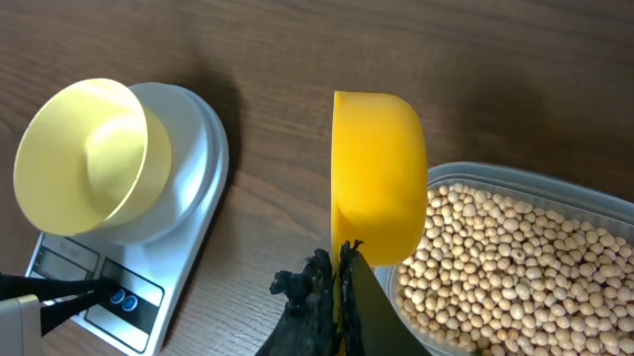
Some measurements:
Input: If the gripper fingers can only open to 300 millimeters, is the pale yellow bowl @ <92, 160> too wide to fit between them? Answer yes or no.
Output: no
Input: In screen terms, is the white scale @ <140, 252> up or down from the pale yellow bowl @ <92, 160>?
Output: down
